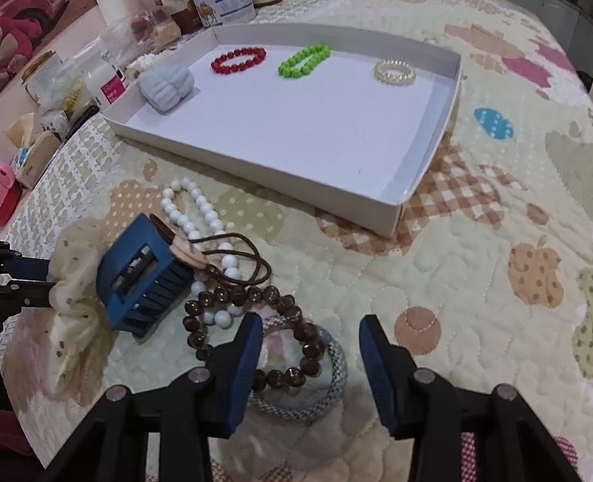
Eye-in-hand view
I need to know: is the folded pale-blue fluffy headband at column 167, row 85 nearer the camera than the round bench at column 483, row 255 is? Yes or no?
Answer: No.
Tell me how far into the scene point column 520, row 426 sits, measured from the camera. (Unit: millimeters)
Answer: 46
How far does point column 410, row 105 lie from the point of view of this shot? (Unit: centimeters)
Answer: 20.8
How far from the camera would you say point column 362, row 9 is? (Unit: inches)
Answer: 13.5
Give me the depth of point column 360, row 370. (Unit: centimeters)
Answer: 13.1
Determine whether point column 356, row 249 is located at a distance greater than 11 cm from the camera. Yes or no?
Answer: Yes.
